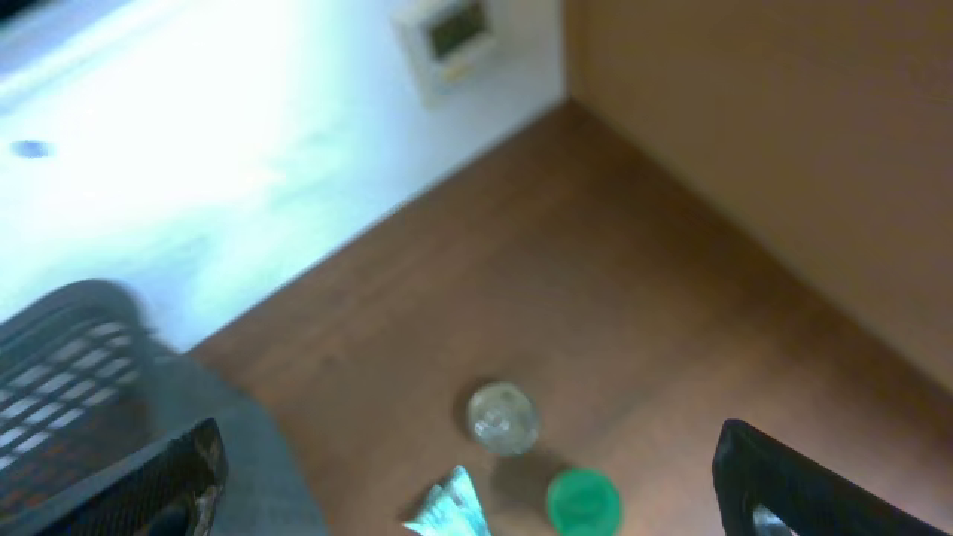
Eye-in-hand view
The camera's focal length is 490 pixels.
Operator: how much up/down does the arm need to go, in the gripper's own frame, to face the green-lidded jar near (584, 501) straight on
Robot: down: 30.1 cm
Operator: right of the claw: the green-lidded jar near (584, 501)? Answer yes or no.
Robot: yes
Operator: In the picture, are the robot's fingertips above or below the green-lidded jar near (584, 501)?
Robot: above
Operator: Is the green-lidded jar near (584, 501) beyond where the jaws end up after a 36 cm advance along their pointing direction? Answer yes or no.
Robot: no
